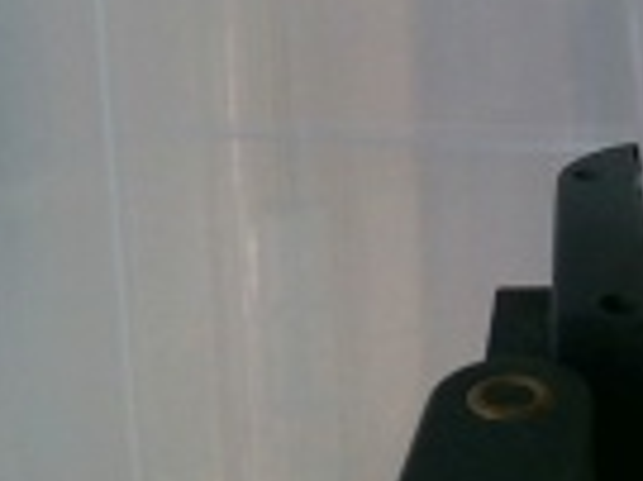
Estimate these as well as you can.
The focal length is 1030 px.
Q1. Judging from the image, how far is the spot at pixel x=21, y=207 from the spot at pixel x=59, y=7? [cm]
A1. It comes to 5.0 centimeters.

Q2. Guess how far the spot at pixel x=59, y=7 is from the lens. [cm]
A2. Maybe 26.1 centimeters.

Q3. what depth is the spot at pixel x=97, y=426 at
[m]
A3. The camera is 0.280 meters from the spot at pixel x=97, y=426.

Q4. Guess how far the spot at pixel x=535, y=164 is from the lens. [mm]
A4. Around 189 millimeters.

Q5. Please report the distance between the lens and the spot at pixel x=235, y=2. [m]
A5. 0.236 meters.

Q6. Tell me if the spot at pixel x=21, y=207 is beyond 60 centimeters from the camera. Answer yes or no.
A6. No.

